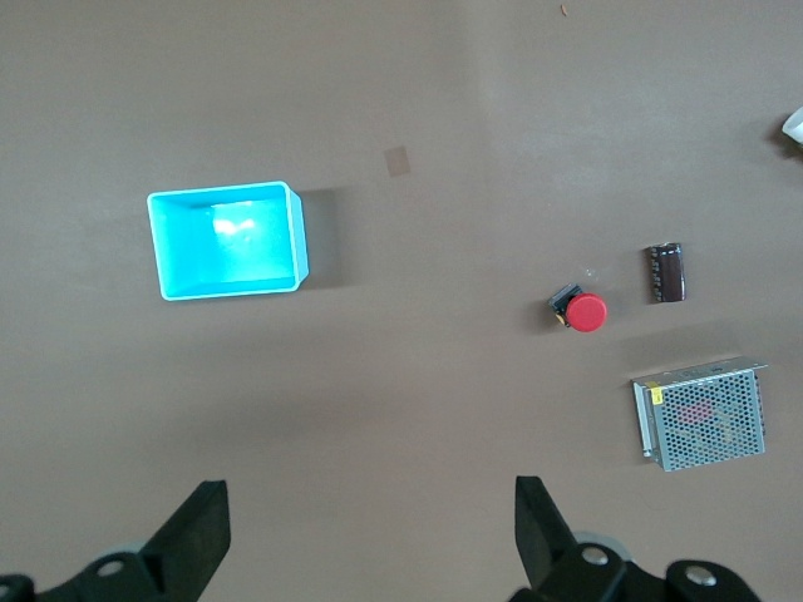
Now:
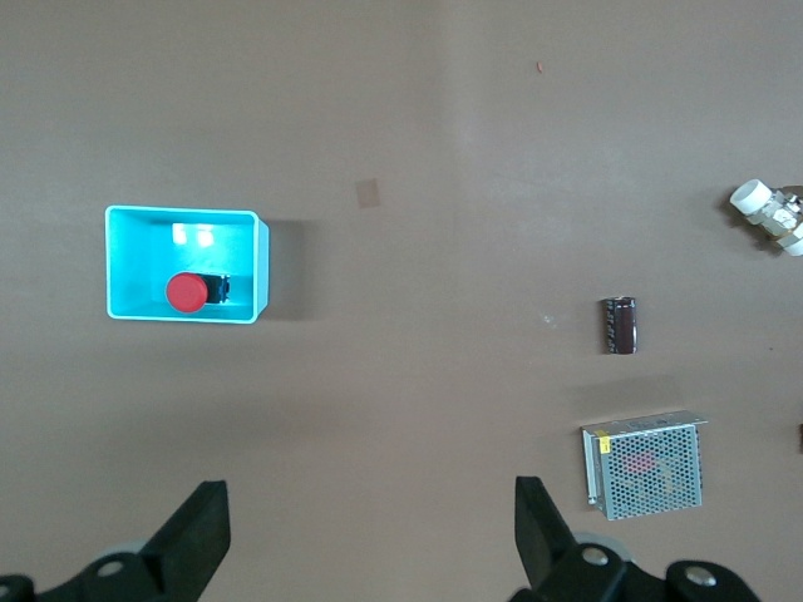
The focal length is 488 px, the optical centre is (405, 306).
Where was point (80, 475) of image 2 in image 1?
[153, 452]
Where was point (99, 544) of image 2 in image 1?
hidden
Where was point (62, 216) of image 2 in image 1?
[111, 211]
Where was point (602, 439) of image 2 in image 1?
[654, 390]
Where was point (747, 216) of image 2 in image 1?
[801, 144]
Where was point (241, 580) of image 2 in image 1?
[306, 543]
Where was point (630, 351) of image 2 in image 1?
[679, 299]
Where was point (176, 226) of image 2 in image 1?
[214, 207]
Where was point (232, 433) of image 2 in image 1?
[286, 405]
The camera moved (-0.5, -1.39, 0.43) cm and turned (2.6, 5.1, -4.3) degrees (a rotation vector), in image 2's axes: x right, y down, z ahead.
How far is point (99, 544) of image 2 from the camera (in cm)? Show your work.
Match in image 1: hidden, so can't triangulate
Depth by eye ≈ 56.2 cm
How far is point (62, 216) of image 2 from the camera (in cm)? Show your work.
Match in image 1: (111, 211)
Lens distortion: small
Without the rotation = (111, 211) rotated by (-2.6, -5.1, 4.3) degrees = (59, 204)
Shift in y = 204 - 216 = -12 px
Pixels from centre = 204 - 306 = -102 px
Depth = (focal length · move down - pixels from centre · move ahead) / shift = (488 · (-1.39) - (-102) · 0.43) / (-12) = (-678.32 - (-43.86)) / (-12) = -634.46 / (-12) = 52.9 cm
